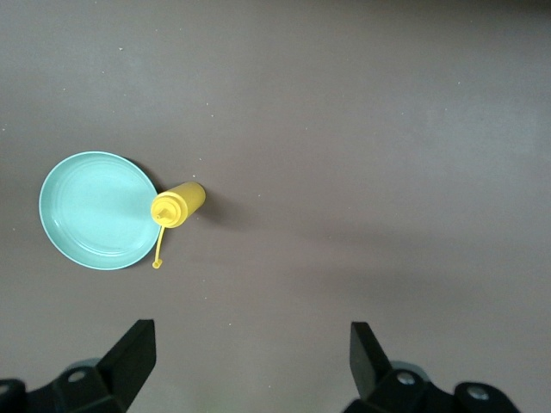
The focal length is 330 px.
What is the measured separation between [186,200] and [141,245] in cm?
18.1

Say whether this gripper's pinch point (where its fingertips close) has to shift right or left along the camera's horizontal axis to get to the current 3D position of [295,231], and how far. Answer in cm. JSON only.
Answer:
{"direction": "right", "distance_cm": 4.2}

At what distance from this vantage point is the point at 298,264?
588 millimetres

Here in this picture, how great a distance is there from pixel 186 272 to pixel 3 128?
37.7 cm

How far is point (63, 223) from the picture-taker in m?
0.556

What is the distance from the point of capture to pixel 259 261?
58.5 cm

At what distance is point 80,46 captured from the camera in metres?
0.513

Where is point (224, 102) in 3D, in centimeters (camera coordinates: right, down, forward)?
(-8.6, -16.9, 53.3)

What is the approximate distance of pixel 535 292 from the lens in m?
0.608

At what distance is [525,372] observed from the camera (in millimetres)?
641

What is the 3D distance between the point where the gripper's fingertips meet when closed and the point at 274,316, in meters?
0.464

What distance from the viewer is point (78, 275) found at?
58.6 centimetres

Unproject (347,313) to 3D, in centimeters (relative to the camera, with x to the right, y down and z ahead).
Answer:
(12.7, 19.3, 60.8)

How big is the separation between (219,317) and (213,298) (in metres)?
0.039

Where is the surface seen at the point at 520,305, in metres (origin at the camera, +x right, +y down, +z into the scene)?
(0.451, 0.180, 0.613)

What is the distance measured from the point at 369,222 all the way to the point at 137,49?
470mm

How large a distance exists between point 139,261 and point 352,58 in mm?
495

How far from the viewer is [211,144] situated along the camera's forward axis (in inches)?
21.47

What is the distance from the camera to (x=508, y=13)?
0.517 metres

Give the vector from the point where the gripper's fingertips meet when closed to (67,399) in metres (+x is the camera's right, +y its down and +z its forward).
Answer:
(-0.050, -0.005, -0.069)

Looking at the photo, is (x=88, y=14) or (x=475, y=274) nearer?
(x=88, y=14)

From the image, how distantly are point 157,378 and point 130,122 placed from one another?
1.546 ft

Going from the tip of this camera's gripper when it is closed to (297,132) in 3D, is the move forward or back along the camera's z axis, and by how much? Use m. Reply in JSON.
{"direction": "forward", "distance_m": 0.381}

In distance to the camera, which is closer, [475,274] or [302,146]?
[302,146]
